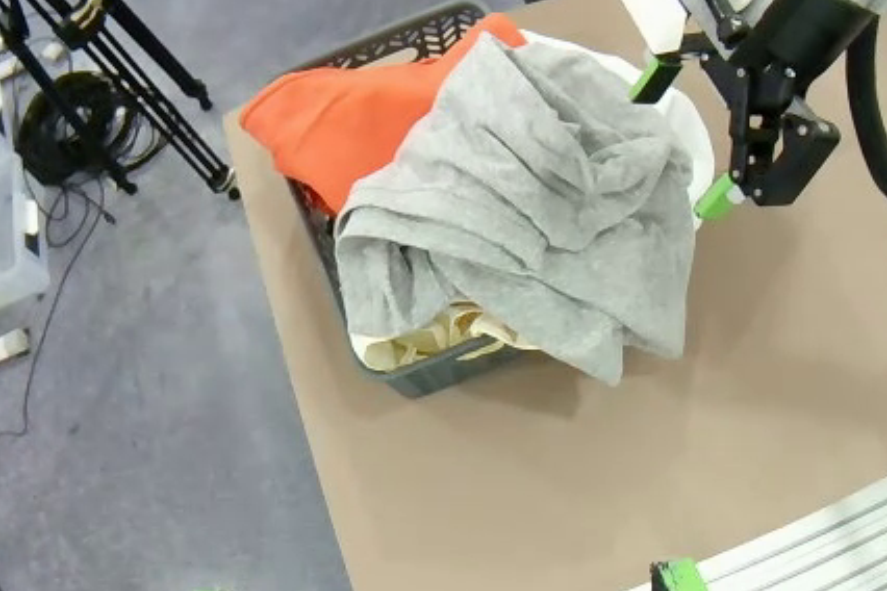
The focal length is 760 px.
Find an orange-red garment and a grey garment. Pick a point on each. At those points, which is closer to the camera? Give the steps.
Orange-red garment: pixel (330, 123), depth ≈ 54.3 cm
Grey garment: pixel (534, 200), depth ≈ 47.3 cm
Comparison: 47.3 < 54.3
Closer to the camera: grey garment
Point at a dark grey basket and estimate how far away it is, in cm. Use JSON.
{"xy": [427, 34], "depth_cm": 64.9}
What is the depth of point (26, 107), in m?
1.97
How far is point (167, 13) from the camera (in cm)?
196.3
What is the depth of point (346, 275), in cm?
53.8
